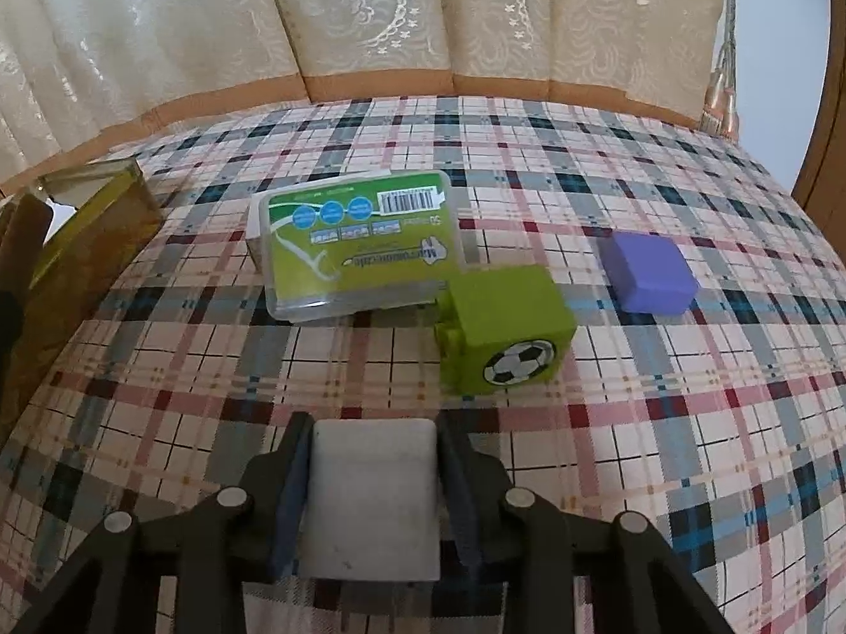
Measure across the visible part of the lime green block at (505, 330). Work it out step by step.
True size ≈ 4.3 cm
Opposite edges: (497, 266), (513, 386)
Apparent size = sqrt((513 - 497)^2 + (386 - 266)^2) = 121 px
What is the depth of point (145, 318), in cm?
18.2
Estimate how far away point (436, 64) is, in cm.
31.4
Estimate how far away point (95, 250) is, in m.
0.189
